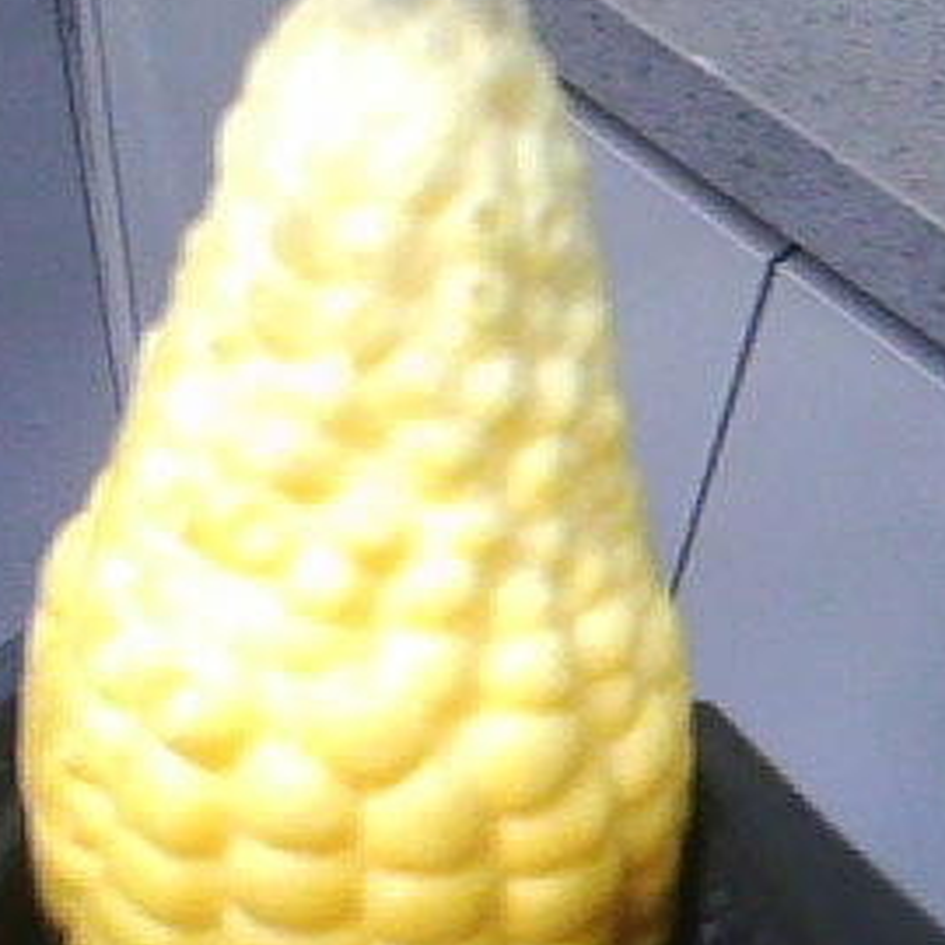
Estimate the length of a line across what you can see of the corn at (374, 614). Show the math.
True size ≈ 3.5 cm
Edge pixels: (41, 610), (675, 618)
Apparent size = √((675 − 41)² + (618 − 610)²) = 634 px
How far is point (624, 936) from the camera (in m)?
0.095
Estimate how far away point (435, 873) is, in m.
0.086
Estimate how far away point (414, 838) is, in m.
0.086
